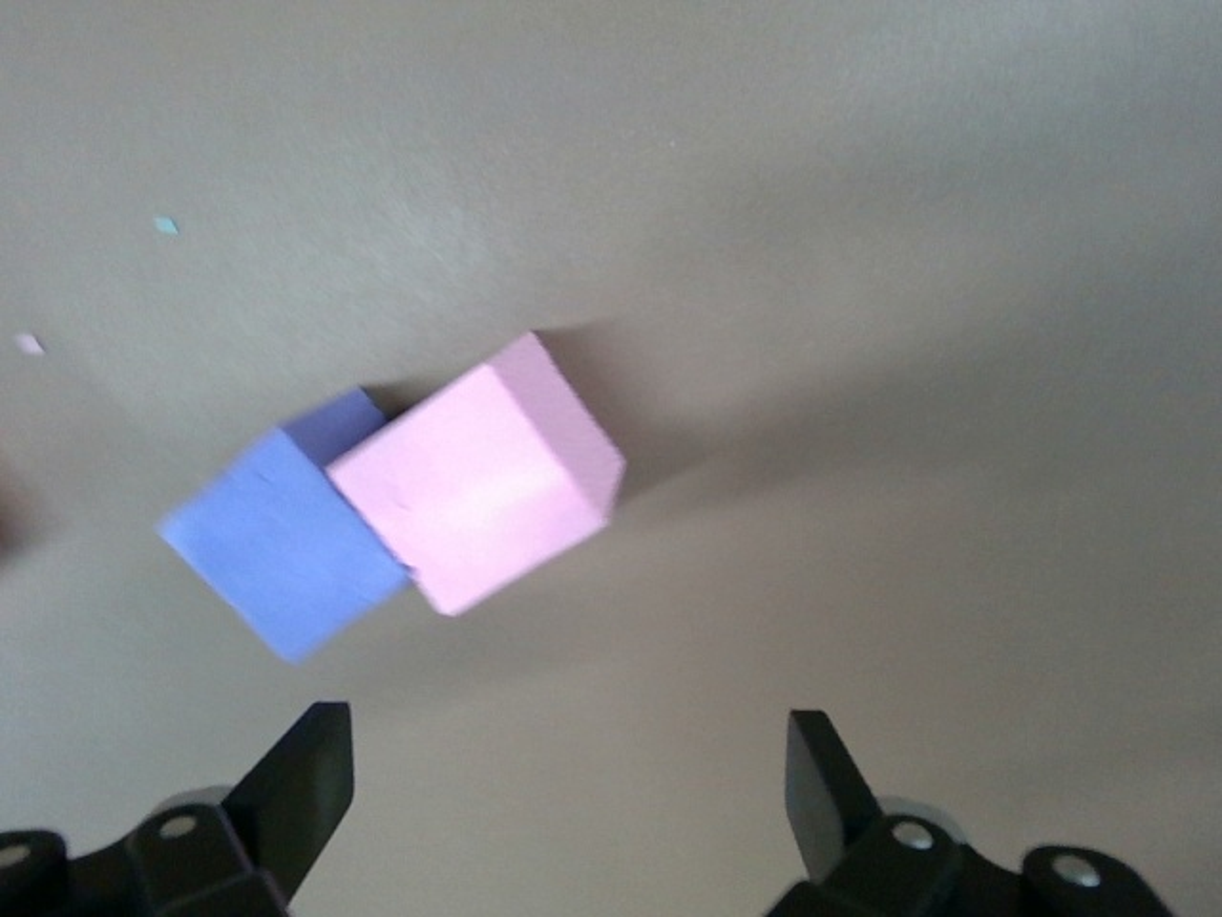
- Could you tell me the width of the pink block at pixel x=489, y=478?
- Roughly 0.082 m.
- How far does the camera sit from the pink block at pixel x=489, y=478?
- 0.221 m from the camera.
